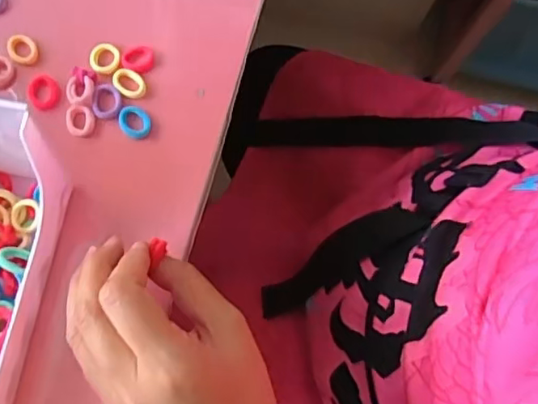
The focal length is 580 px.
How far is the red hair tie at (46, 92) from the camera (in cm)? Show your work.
Edge pixels: (44, 73), (44, 111)
Actual span ≈ 2.3 cm
Span in pixels = 111 - 73 = 38 px
Distance = focal length × actual span / span in pixels = 580 × 2.3 / 38 = 35.1 cm
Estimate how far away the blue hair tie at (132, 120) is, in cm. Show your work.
Edge pixels: (134, 105), (134, 140)
Actual span ≈ 2.1 cm
Span in pixels = 140 - 105 = 35 px
Distance = focal length × actual span / span in pixels = 580 × 2.1 / 35 = 34.8 cm
